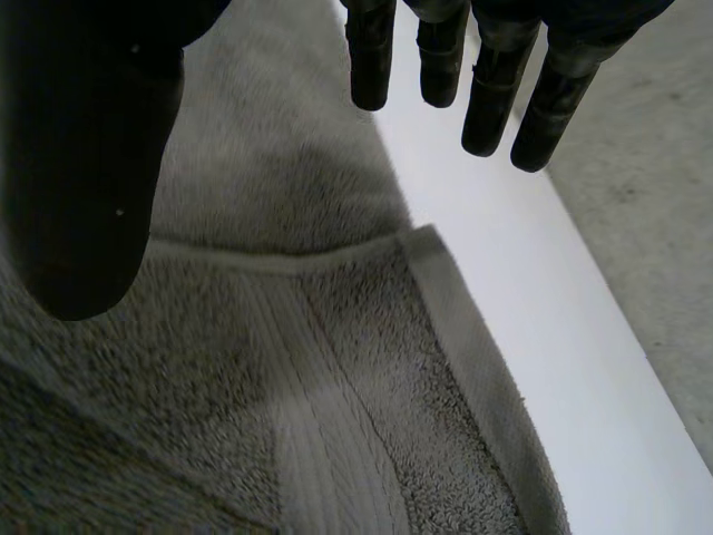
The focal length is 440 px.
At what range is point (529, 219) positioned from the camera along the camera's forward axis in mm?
493

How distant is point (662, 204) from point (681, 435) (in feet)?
0.902

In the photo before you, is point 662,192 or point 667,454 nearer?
point 667,454

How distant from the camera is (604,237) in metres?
0.583

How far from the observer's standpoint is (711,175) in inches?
19.84

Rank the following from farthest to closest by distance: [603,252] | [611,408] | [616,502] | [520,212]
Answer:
[603,252] > [520,212] > [611,408] > [616,502]

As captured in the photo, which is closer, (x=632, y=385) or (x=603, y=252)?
(x=632, y=385)

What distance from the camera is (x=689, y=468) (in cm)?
47.2

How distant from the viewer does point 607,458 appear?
0.355 meters

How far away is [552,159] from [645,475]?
41.1 centimetres

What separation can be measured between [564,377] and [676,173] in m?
0.333

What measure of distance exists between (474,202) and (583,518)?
0.264m

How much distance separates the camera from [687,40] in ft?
1.688

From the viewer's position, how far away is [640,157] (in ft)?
1.810

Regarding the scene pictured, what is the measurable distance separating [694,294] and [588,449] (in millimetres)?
306

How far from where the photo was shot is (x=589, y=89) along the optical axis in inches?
23.12

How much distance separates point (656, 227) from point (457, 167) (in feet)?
0.998

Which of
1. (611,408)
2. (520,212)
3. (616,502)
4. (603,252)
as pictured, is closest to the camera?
(616,502)

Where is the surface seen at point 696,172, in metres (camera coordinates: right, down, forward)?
(0.407, -0.108, 0.514)

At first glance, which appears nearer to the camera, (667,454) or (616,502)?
(616,502)

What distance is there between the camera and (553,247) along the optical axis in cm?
50.1

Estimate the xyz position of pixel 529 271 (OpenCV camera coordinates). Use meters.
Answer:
(0.172, 0.007, 0.426)

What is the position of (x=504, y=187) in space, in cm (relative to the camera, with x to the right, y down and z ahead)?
(16.8, -8.4, 48.5)
